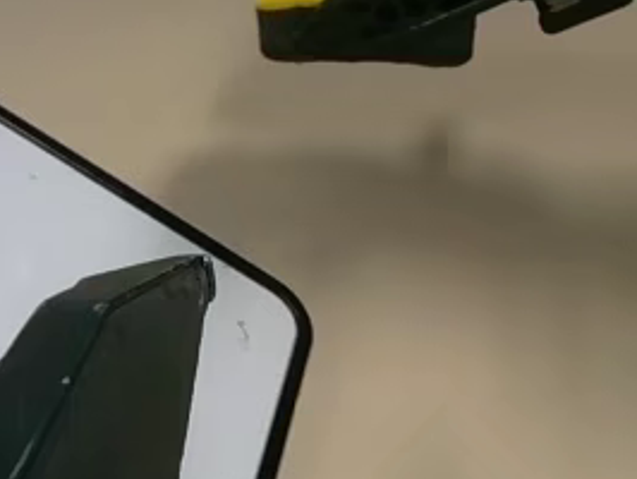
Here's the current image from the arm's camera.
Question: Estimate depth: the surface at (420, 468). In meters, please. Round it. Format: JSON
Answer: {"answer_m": 0.22}

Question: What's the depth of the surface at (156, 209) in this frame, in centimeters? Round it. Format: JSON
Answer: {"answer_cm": 23}

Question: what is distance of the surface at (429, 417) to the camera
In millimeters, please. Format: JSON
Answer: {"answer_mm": 231}

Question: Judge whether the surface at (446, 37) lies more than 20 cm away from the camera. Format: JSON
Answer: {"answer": true}

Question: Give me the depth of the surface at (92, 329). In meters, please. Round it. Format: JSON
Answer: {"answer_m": 0.08}

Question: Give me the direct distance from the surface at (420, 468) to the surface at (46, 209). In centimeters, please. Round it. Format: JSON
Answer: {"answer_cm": 10}

